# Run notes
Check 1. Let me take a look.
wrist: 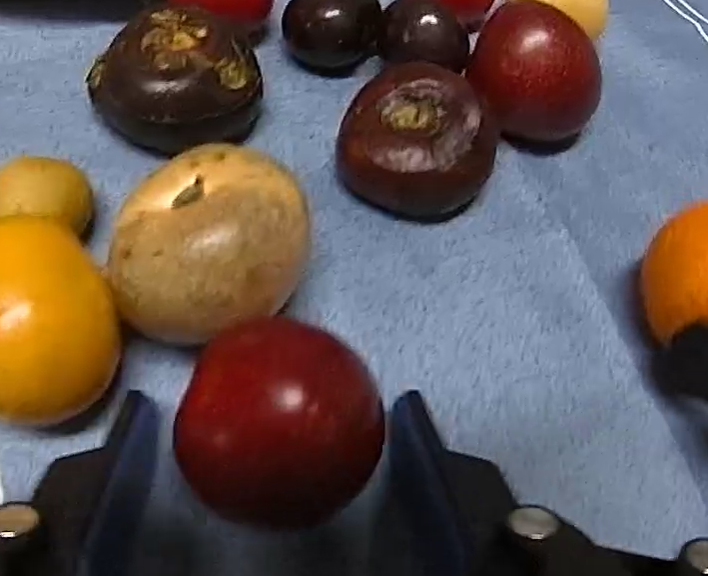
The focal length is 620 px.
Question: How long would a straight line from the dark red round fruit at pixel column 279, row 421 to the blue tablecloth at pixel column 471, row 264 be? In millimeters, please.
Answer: 76 mm

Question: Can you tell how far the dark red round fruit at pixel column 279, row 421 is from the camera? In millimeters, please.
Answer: 92 mm

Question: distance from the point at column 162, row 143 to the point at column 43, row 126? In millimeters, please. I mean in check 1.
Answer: 42 mm

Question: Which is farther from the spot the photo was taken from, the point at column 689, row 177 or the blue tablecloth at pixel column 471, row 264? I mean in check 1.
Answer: the point at column 689, row 177

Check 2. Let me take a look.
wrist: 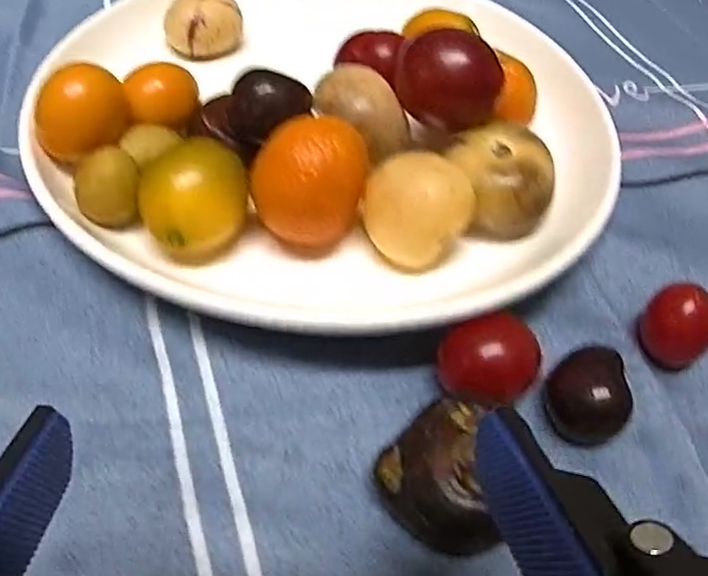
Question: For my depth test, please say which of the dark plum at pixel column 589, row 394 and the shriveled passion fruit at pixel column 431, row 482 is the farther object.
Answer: the dark plum

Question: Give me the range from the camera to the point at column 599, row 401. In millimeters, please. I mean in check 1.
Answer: 135 mm

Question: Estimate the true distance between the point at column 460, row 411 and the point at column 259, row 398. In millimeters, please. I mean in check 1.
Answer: 54 mm

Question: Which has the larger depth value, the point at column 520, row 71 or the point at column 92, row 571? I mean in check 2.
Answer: the point at column 520, row 71

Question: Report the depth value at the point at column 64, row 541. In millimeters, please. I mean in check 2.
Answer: 149 mm

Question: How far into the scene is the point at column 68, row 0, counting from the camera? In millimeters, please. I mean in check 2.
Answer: 348 mm

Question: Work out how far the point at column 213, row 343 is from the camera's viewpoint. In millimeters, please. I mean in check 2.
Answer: 192 mm

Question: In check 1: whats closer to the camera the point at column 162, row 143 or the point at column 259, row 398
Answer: the point at column 259, row 398

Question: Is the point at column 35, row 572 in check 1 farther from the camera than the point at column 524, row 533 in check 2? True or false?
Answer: false

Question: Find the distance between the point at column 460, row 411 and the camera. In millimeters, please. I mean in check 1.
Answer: 131 mm

